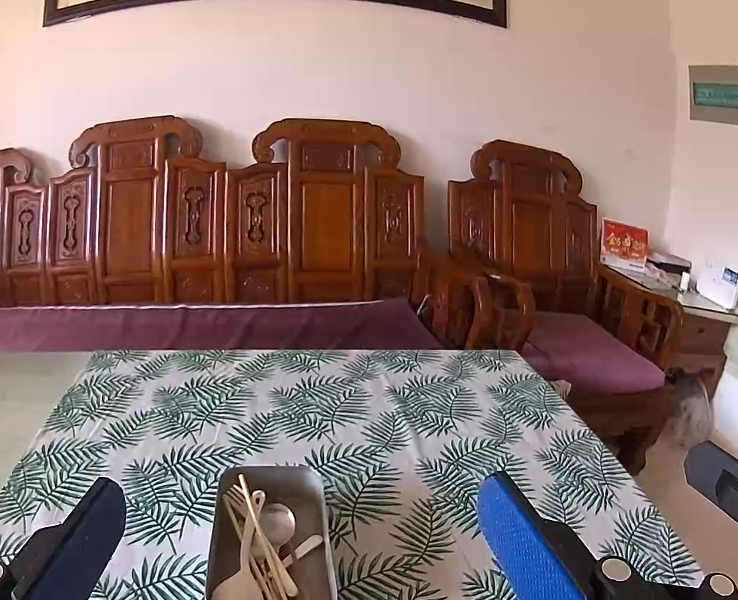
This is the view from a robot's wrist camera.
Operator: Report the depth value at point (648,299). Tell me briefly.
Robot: Approximately 1.38 m.
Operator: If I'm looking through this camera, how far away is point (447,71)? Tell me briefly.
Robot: Close to 1.50 m.
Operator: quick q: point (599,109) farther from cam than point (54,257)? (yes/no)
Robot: Yes.
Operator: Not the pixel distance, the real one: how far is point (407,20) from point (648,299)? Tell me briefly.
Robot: The distance is about 1.33 m.
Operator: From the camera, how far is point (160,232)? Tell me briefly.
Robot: Looks like 1.41 m.
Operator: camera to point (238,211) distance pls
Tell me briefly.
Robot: 1.46 m.
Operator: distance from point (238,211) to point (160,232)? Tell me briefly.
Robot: 0.29 m or so.
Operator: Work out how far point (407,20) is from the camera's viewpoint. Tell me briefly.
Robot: Roughly 1.42 m from the viewpoint.
